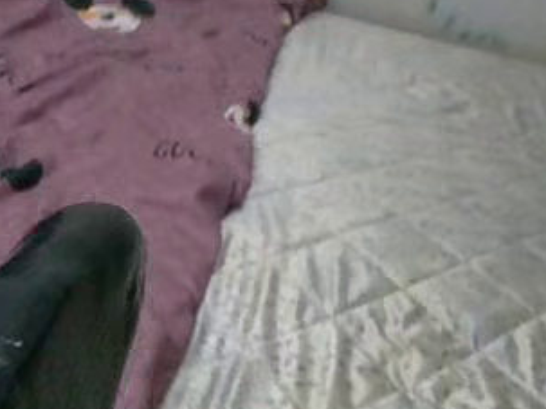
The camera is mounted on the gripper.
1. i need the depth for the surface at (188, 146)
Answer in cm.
78.5
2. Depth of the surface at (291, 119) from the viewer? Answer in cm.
93.6
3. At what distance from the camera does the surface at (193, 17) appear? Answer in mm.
1093
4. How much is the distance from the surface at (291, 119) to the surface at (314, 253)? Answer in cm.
27.2
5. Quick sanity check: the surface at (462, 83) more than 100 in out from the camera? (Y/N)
N
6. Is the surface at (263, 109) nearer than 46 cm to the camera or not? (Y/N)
N
